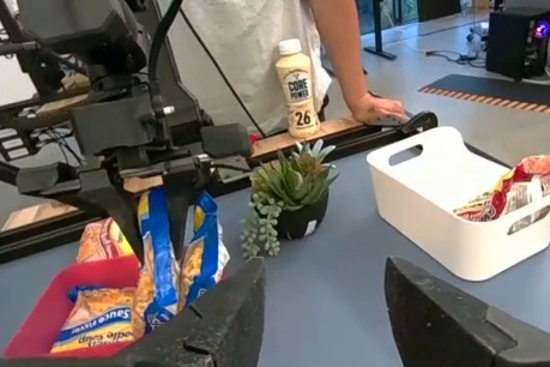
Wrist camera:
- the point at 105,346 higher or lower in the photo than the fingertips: Lower.
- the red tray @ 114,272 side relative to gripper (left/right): Left.
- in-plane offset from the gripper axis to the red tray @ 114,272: Left by 21.4 centimeters, down by 16.1 centimeters.
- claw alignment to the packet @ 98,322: Left by 21.0 centimeters, down by 18.6 centimeters.
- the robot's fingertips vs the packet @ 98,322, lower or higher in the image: Higher.
